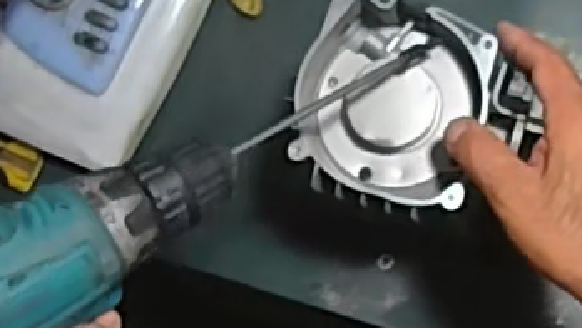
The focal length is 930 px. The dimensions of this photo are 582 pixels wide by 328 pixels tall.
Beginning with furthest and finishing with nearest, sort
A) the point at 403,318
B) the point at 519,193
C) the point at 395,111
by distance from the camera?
the point at 403,318 → the point at 395,111 → the point at 519,193

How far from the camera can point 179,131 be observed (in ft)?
2.561

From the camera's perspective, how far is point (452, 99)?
0.547 meters

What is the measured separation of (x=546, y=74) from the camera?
0.480 metres

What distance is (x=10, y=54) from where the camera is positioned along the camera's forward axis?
2.447 feet

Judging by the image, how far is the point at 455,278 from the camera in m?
0.695

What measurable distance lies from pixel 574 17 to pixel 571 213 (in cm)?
31.4

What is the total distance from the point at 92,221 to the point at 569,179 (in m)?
0.224

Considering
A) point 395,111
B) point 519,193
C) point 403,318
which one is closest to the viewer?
point 519,193

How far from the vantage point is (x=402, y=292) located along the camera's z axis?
0.713 meters

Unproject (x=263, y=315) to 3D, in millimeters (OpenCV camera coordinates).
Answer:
(-41, 236, 1456)

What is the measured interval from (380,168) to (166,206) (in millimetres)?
173

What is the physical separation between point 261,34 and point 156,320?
0.834m

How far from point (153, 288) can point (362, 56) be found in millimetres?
996

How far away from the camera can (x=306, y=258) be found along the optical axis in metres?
0.729

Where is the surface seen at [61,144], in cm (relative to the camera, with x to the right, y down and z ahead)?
(-17.8, -1.5, 74.8)

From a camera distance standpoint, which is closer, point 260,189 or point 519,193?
point 519,193

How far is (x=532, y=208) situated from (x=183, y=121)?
39.5 cm

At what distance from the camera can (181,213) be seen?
0.429 meters

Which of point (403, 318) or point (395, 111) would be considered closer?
point (395, 111)

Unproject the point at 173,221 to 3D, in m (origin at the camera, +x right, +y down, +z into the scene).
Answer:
(-0.053, 0.026, 0.427)

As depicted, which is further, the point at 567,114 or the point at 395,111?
the point at 395,111

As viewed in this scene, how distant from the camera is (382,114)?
537mm
